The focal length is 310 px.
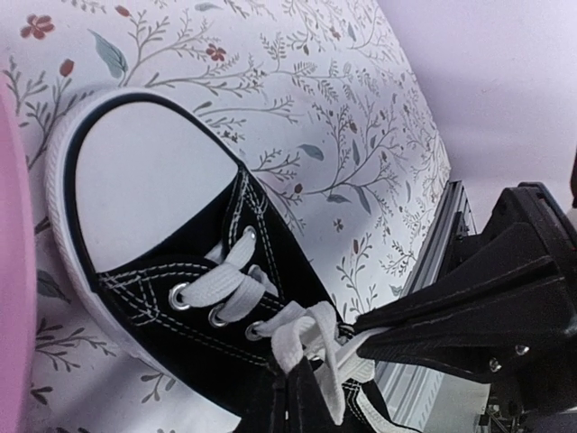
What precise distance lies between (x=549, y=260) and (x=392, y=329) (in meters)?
0.065

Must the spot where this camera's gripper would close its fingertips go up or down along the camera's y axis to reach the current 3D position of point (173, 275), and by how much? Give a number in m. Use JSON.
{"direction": "up", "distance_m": 0.033}

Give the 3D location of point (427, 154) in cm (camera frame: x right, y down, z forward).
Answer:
(21.0, -8.5, 41.7)

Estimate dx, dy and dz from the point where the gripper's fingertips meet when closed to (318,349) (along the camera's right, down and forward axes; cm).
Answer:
(1.1, -0.6, 0.3)

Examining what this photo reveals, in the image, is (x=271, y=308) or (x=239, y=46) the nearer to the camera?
(x=271, y=308)

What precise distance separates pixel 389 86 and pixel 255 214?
325mm

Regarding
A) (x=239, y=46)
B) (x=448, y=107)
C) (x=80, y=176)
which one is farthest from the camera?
(x=448, y=107)

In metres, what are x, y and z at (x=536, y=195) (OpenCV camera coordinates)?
(0.114, -0.008, 0.108)

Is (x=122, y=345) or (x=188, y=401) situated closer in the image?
(x=122, y=345)

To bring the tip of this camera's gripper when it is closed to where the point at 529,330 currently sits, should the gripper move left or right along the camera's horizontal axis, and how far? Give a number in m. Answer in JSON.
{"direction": "right", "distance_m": 0.080}

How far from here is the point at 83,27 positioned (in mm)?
108

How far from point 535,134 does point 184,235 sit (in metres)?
0.634

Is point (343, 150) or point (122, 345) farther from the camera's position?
point (343, 150)

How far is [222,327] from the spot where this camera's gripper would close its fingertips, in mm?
26

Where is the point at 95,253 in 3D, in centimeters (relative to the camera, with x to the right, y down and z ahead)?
(-5.5, 1.2, 7.6)

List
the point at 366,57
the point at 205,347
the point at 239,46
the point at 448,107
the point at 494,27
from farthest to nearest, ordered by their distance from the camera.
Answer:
1. the point at 448,107
2. the point at 494,27
3. the point at 366,57
4. the point at 239,46
5. the point at 205,347

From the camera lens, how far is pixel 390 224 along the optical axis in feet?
0.916

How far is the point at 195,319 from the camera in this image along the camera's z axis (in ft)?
0.308

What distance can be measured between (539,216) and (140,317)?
0.504ft

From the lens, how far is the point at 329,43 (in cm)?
27.1

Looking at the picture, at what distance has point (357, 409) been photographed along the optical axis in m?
0.144

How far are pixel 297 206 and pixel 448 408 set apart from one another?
1.292ft

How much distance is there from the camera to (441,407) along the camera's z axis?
317 mm

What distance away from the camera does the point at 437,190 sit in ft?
1.366

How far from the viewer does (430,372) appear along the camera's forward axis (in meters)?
0.295

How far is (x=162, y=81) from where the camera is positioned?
5.40 inches

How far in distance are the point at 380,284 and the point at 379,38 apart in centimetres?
35.1
